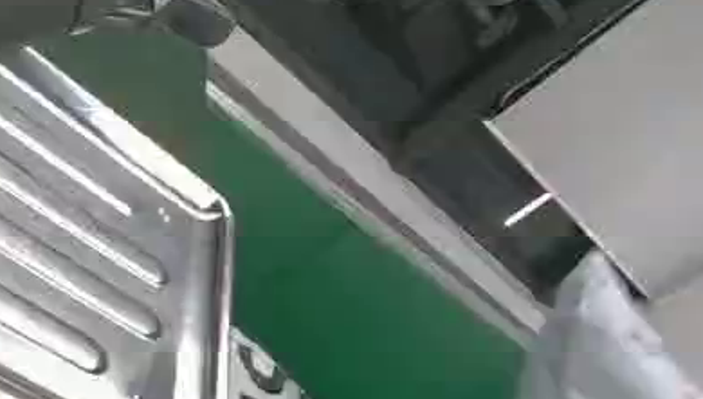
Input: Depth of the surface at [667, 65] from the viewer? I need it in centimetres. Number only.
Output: 283.7
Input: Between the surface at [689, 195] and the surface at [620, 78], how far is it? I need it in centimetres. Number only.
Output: 60.1
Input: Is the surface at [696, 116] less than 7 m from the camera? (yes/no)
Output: yes
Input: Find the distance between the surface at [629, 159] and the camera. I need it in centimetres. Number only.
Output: 302.1
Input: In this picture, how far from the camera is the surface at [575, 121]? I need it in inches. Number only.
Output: 116.1
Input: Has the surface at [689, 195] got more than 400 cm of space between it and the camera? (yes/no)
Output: no
